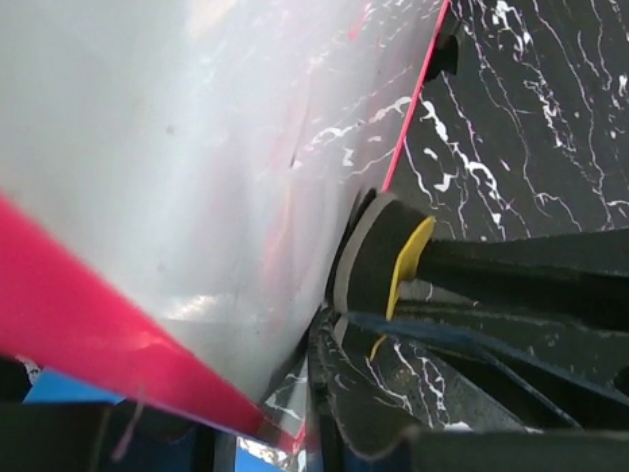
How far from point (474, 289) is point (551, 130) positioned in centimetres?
28.2

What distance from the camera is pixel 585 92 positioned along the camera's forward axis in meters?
0.416

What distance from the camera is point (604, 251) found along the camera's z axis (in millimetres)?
139

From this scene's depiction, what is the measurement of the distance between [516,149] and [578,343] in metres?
0.258

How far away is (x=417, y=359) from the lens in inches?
12.04

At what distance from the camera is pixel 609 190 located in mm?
422

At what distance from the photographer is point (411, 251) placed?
0.148 m

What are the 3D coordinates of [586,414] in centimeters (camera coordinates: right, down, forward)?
(7.8, 5.1, 15.6)

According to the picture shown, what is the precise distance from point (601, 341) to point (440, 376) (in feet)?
0.636

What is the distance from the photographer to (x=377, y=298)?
14.5 cm

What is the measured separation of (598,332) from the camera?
13.2 centimetres

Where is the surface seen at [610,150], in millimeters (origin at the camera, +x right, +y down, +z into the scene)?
(231, -67, 428)

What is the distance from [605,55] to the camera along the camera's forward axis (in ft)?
1.425

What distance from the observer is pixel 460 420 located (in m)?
0.319

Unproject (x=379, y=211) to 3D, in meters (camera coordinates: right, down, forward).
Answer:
(0.018, -0.007, 0.151)

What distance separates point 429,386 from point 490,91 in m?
0.195
